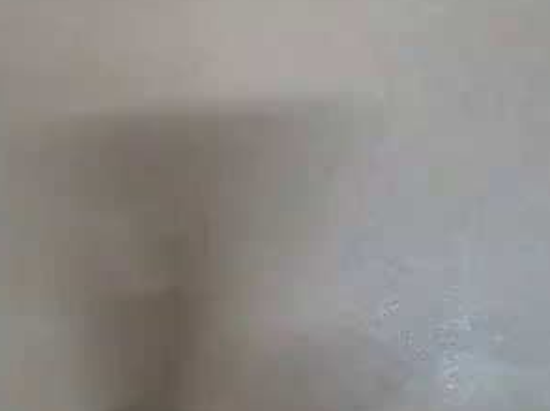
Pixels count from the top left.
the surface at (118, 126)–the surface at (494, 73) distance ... 7.1cm
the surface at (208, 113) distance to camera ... 13.4cm
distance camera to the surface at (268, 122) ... 13.7cm
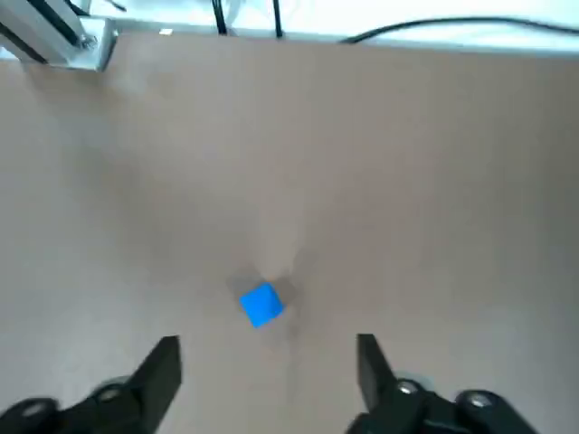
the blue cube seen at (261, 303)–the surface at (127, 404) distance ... 12.8cm
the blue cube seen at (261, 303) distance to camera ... 22.1cm
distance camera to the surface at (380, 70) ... 25.7cm
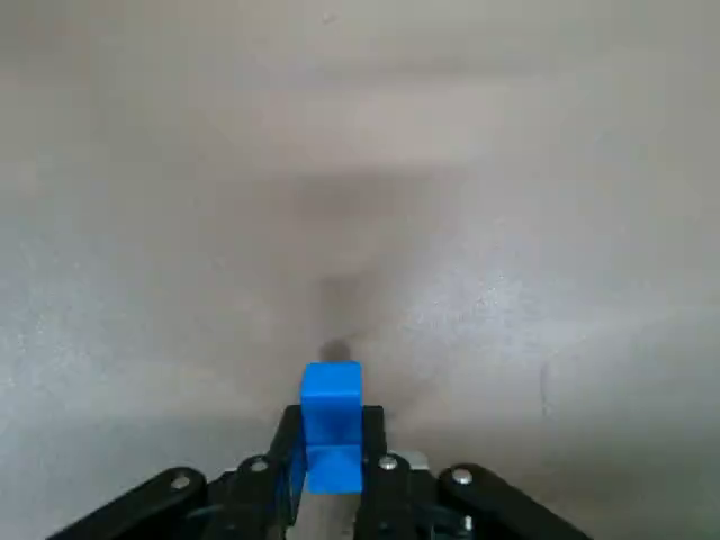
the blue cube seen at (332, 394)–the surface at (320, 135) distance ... 8.0cm
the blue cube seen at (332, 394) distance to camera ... 13.3cm
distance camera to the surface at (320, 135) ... 13.6cm
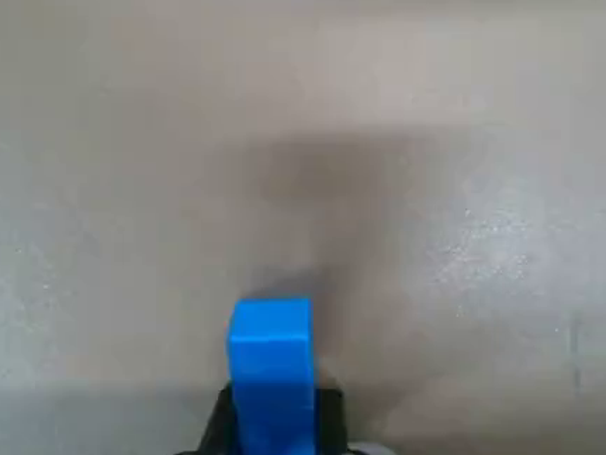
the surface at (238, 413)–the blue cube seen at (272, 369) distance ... 1.9cm
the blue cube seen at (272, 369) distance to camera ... 11.8cm
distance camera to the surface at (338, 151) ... 13.0cm
